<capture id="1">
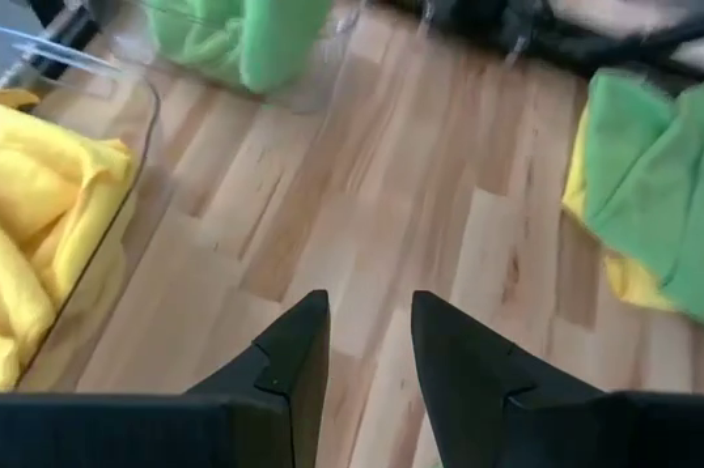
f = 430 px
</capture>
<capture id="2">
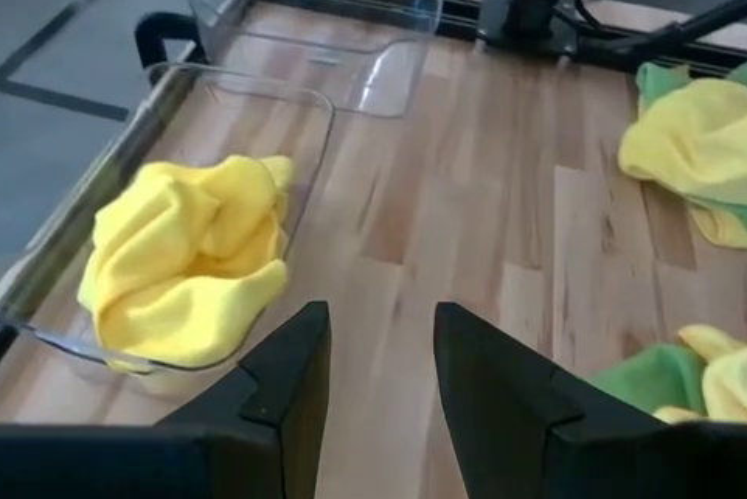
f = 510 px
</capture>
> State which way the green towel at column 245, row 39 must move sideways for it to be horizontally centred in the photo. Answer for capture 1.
right
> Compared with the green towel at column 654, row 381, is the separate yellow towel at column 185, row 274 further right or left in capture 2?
left
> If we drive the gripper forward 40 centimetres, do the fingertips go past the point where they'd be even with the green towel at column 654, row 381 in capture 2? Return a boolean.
True
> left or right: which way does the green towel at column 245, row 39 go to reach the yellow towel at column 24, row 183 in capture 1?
left
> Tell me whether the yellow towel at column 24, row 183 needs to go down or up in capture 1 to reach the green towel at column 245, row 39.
up
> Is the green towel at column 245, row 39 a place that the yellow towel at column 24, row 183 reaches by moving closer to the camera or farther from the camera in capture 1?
farther
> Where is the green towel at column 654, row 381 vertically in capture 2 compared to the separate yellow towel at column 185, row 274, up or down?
down
